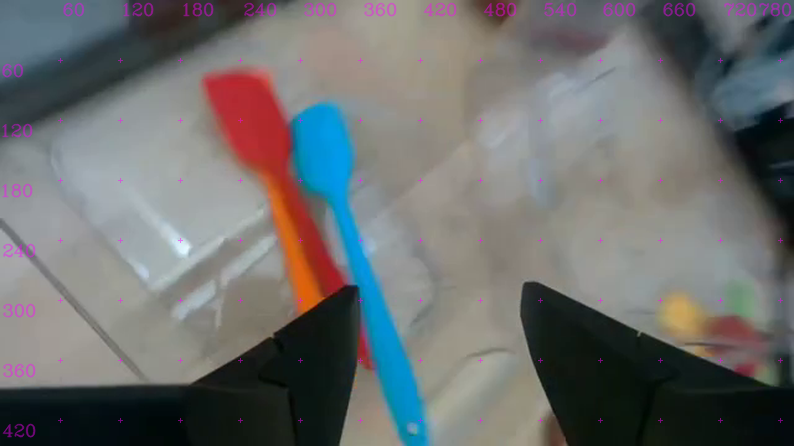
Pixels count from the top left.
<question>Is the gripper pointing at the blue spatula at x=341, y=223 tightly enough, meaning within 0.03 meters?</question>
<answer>No.</answer>
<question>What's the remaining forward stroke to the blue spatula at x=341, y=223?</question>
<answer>0.117 meters.</answer>
